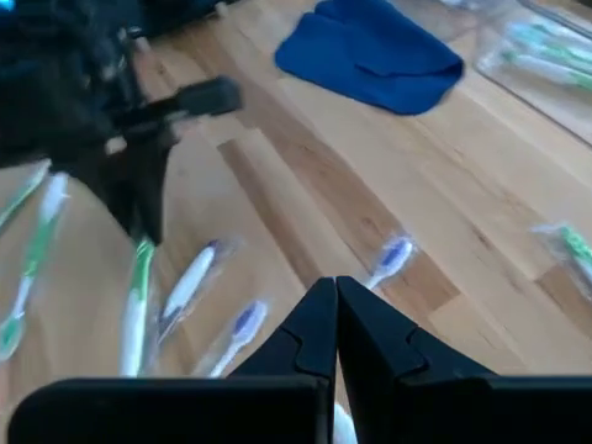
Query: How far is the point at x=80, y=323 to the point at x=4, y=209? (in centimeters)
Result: 15.0 centimeters.
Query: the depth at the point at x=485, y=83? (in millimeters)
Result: 370 millimeters.
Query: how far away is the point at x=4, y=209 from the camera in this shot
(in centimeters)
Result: 35.9 centimeters.
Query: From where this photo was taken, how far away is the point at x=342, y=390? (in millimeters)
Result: 240 millimeters.
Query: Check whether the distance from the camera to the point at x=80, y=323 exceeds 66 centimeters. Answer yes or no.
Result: No.
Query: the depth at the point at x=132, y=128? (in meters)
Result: 0.248 meters.
